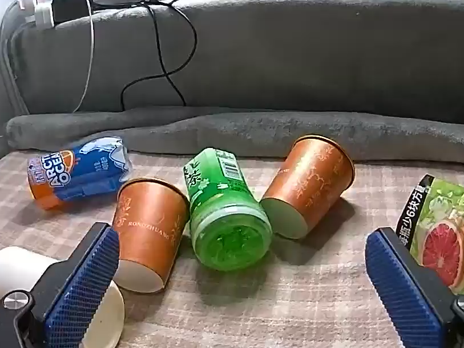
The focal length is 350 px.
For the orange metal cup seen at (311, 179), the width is 59 millimeters.
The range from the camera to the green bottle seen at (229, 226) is 258 millimeters.
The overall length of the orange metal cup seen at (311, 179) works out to 98 millimeters.
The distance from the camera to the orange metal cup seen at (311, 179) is 299 millimeters.
